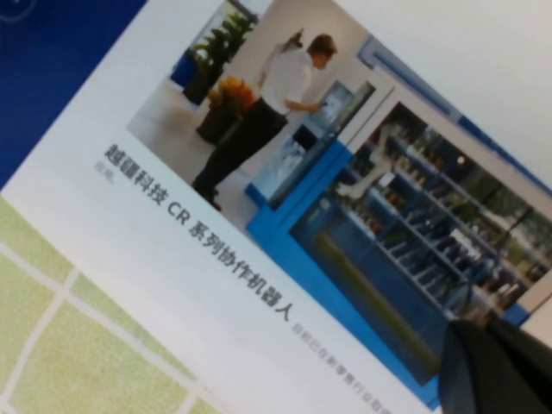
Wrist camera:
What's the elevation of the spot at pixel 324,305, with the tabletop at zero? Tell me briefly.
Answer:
Its height is 0 millimetres.
